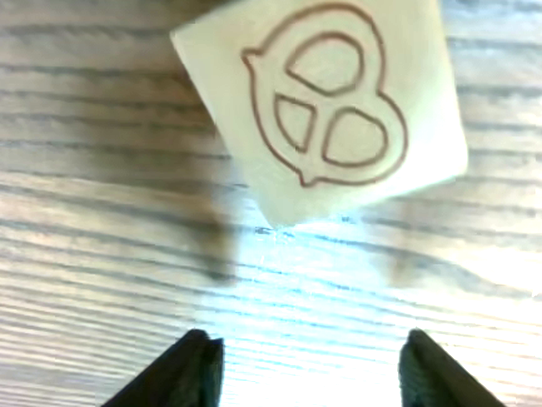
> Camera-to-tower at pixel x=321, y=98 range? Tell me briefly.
Around 0.051 meters.
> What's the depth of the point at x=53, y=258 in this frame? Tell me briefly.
About 0.108 meters from the camera.
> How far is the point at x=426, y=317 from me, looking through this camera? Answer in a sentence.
The camera is 0.109 meters from the point at x=426, y=317.
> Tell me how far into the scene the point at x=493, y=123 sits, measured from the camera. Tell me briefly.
0.079 meters, roughly.
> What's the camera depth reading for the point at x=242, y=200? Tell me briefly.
About 0.094 meters from the camera.
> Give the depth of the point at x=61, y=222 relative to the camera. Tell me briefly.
Estimated at 0.102 meters.
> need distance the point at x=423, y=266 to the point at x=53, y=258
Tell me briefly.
Best guess: 0.095 meters.
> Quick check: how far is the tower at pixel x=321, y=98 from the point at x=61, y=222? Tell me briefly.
Just about 0.078 meters.
